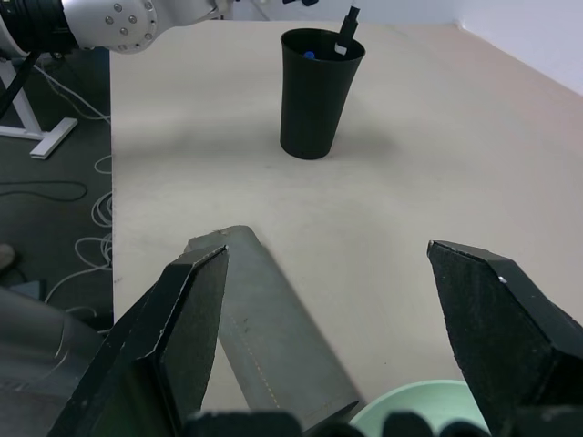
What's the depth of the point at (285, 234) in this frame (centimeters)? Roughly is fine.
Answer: About 32 cm
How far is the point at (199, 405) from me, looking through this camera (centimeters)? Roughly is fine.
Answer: About 8 cm
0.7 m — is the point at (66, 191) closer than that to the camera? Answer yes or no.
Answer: No
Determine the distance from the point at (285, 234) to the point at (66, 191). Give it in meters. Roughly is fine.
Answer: About 1.16 m
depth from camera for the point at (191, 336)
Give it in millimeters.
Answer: About 73 mm
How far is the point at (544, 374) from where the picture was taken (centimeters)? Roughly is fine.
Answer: About 6 cm
